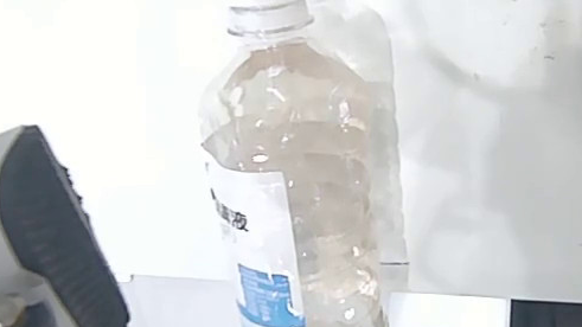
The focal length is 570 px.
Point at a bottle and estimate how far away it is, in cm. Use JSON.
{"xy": [287, 114], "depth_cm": 21.8}
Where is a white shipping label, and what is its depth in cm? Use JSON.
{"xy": [250, 200], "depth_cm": 20.6}
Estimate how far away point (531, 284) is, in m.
0.27
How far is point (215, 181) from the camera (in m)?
0.22
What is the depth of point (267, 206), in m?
0.21
